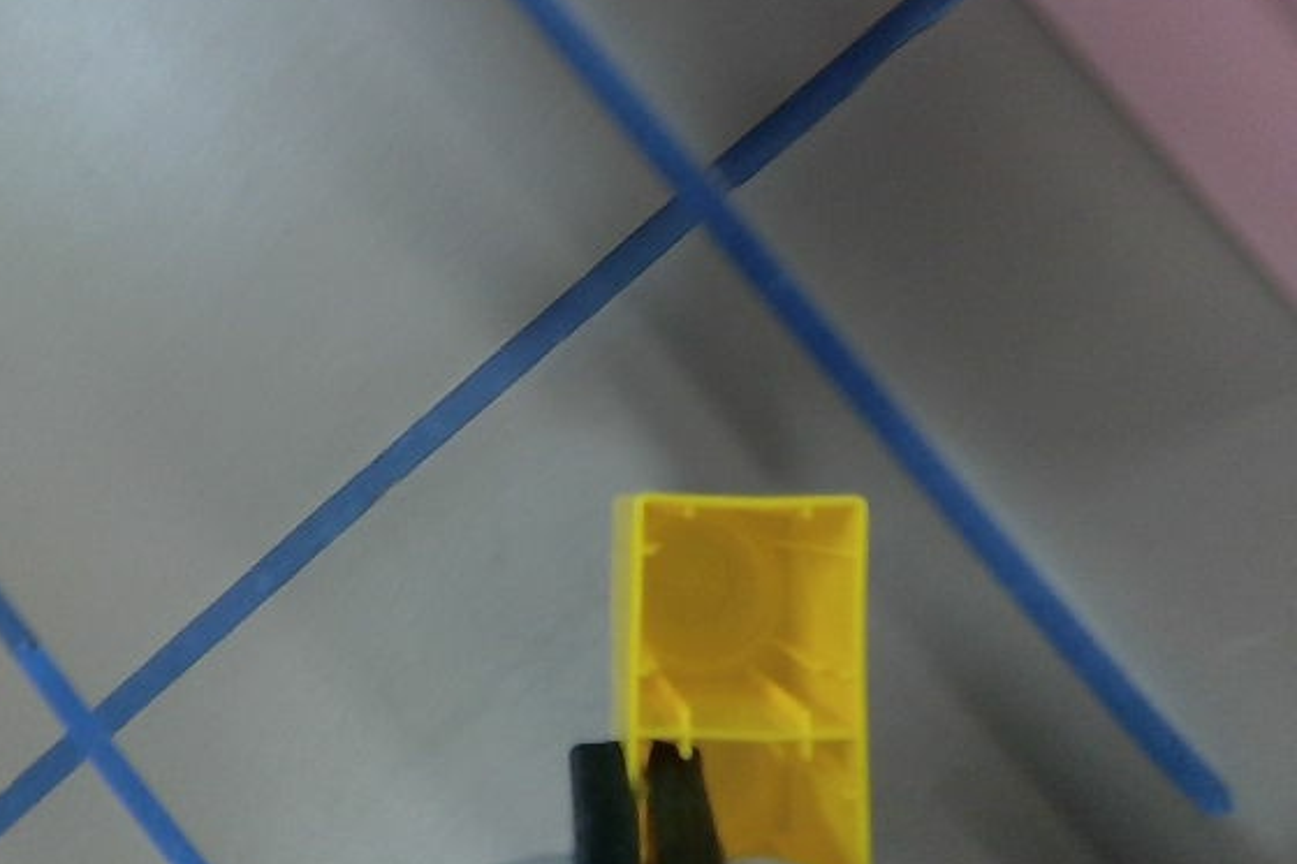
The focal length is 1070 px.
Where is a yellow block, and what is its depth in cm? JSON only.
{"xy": [737, 594], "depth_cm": 21.9}
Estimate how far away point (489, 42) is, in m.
0.306
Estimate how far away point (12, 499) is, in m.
0.333
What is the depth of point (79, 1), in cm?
32.4
